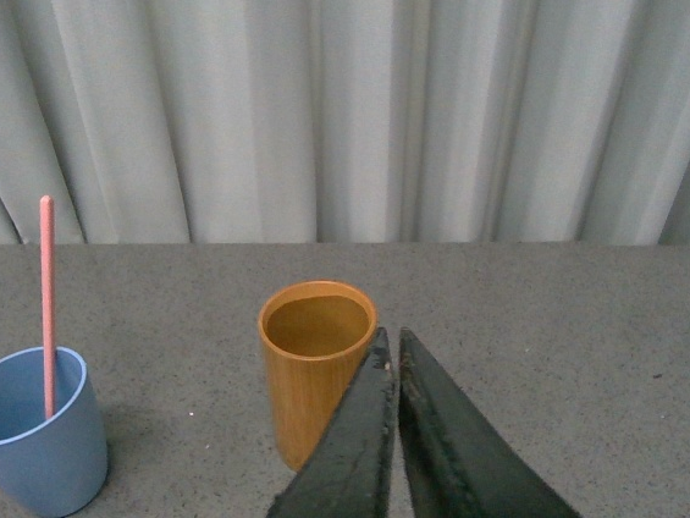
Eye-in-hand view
To aim the arm at the blue cup at (49, 463), jog it 192 mm to the left and 209 mm down.
Looking down the gripper's axis, the fingertips are behind the blue cup at (49, 463) by 113 mm.
